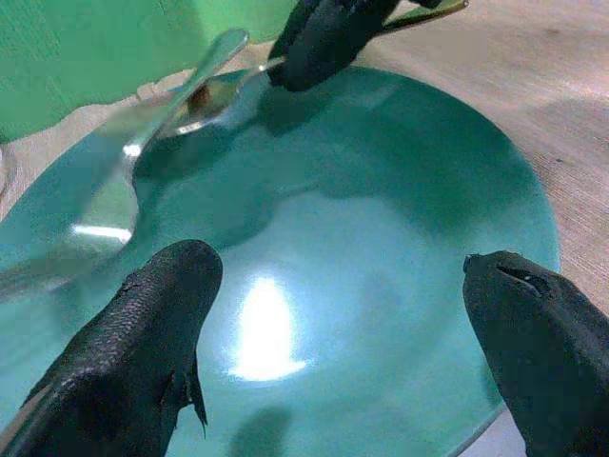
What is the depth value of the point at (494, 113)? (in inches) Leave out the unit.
8.7
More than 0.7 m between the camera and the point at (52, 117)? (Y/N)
N
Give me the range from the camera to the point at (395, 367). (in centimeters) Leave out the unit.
13.1
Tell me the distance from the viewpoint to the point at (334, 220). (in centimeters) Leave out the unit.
18.4
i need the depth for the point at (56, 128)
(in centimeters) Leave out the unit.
28.6
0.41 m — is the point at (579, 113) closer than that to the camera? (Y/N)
Y
